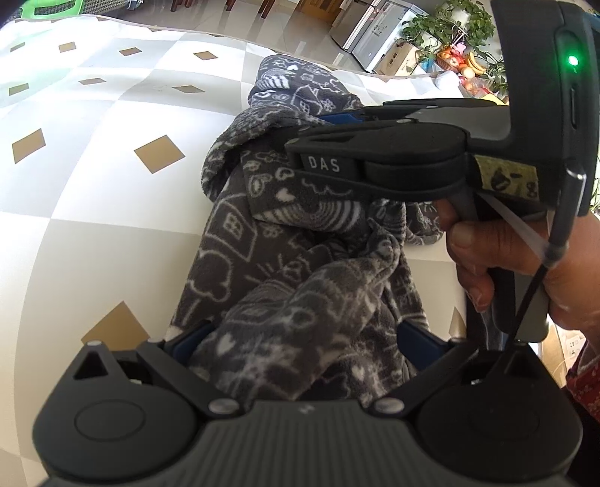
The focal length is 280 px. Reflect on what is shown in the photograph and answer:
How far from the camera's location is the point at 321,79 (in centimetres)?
26.8

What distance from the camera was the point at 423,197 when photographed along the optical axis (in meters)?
0.091

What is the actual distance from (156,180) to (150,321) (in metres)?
0.131

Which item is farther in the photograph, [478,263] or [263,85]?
[263,85]

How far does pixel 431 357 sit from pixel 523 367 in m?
0.039

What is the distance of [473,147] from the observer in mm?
81

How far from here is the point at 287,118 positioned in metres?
0.176

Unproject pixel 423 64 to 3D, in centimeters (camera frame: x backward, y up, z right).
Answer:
(-142.9, 130.1, 79.5)

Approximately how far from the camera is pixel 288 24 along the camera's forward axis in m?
1.998

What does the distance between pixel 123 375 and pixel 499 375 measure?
4.37 inches

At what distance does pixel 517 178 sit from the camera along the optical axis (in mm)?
73

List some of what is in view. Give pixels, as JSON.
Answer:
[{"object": "dark grey patterned fleece garment", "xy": [284, 262]}]

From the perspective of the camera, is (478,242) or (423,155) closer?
(423,155)

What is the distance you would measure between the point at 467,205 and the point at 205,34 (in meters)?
0.740

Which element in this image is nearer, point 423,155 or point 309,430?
point 309,430

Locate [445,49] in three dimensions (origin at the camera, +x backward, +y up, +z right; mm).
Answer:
(-1332, 1431, 959)

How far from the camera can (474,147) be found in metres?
0.080

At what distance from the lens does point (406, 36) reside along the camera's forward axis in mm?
1436
